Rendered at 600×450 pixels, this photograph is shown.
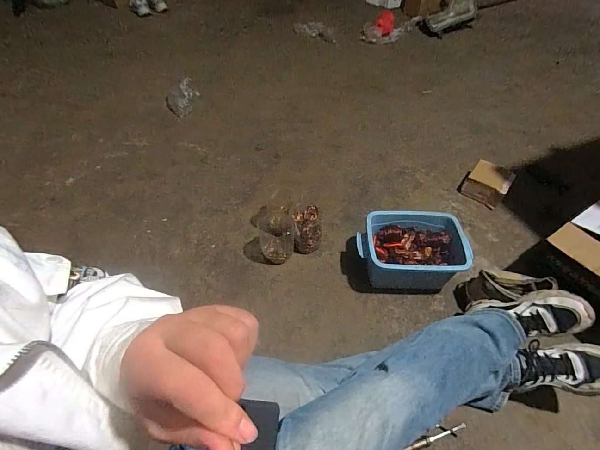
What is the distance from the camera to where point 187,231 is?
113.3 centimetres

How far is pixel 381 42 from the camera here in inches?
73.23

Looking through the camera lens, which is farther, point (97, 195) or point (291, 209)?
point (97, 195)

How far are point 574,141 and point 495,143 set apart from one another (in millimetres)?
280

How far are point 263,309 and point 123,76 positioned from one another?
75.00 inches

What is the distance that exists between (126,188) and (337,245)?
0.920 m

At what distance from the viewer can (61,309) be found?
32.7 cm

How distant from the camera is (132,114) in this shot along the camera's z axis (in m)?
1.744

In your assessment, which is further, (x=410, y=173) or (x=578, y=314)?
(x=410, y=173)

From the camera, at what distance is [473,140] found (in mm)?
1239

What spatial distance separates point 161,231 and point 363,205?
736 millimetres

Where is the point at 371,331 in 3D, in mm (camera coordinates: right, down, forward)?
(195, 288, 835)

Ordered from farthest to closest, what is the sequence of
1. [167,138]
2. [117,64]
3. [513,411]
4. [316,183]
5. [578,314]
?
[117,64] → [167,138] → [316,183] → [513,411] → [578,314]

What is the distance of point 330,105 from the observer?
62.39 inches

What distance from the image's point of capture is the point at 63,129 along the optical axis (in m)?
1.672

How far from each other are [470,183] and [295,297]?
71.3 centimetres

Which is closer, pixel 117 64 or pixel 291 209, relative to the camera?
pixel 291 209

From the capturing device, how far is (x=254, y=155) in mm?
1375

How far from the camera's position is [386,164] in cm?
126.4

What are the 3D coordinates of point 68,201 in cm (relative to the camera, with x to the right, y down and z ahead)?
(-90.6, -9.0, 125.5)

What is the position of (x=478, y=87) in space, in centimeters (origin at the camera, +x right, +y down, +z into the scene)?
(82.5, -63.5, 143.7)

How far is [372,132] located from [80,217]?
124.8 centimetres

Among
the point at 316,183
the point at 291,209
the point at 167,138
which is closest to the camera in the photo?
the point at 291,209
